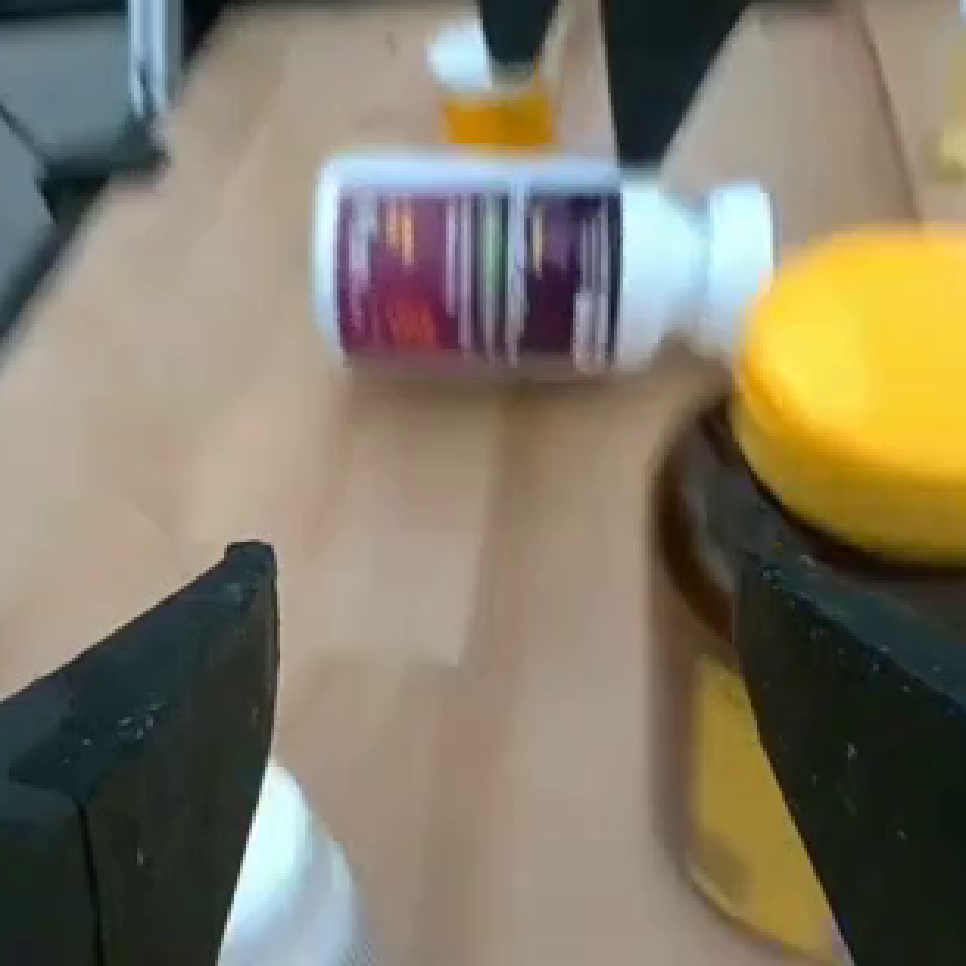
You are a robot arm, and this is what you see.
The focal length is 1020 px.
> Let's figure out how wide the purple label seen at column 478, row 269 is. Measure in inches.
Just about 1.9 in.
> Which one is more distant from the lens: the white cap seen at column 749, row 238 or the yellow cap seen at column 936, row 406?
It's the white cap.
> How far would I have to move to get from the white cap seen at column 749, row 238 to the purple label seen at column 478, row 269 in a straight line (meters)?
That's roughly 0.076 m.
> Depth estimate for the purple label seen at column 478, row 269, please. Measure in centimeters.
About 27.5 cm from the camera.
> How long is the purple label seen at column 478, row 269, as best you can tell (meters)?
Looks like 0.077 m.
